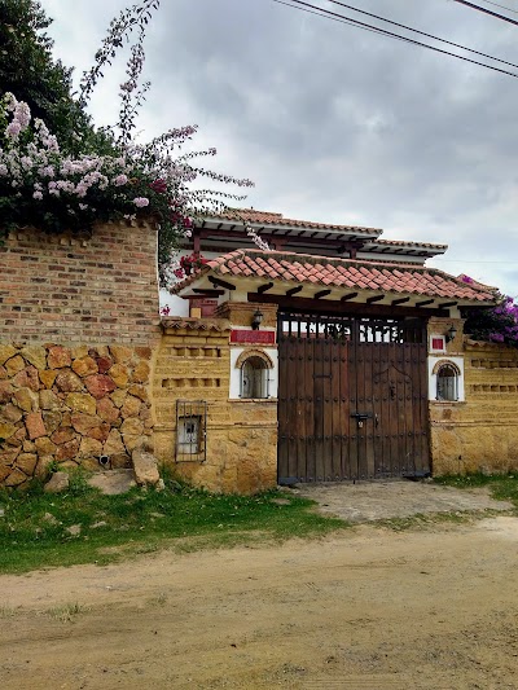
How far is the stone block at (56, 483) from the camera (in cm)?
591.4
